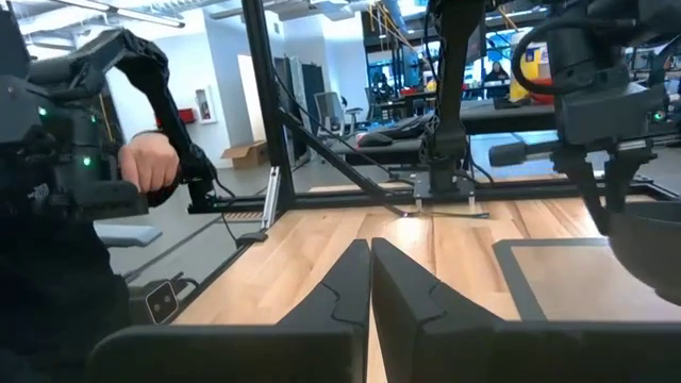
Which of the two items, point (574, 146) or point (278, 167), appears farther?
point (278, 167)

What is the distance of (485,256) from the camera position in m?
0.500

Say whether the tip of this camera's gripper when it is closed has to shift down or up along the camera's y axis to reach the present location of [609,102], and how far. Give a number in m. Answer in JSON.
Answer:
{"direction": "up", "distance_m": 0.088}

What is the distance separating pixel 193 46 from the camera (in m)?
4.810

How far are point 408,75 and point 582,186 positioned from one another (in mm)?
4493

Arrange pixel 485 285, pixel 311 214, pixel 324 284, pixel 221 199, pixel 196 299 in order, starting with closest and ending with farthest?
pixel 324 284 → pixel 485 285 → pixel 196 299 → pixel 311 214 → pixel 221 199

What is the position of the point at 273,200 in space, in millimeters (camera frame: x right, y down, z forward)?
(-139, 16, 765)

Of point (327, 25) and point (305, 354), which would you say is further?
point (327, 25)

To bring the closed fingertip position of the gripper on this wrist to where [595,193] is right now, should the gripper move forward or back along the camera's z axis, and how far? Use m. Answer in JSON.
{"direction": "forward", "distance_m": 0.206}

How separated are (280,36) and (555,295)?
16.501 feet

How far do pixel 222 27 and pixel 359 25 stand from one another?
1984 millimetres

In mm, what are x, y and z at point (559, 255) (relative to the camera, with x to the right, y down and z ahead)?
(308, 87, 475)

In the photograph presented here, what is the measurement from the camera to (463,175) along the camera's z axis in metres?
0.750

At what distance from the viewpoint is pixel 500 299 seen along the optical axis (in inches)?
15.93

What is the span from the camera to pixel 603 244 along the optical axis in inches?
19.27

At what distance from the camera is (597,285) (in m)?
0.405

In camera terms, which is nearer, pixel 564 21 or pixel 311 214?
pixel 564 21

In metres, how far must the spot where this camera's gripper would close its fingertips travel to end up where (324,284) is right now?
0.040

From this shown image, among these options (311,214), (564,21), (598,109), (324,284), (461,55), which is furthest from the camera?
(311,214)

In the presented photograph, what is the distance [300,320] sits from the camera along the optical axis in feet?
0.191

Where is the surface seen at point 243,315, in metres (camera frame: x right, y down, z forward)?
(-0.120, 0.156, 0.441)

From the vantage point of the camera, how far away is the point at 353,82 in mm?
4702

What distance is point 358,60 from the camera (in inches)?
183.23

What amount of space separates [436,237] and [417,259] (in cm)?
7.7

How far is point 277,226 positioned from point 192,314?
299mm

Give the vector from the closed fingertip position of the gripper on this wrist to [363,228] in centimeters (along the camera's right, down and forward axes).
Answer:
(4.0, 4.8, 55.0)

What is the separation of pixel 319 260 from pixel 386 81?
433.0cm
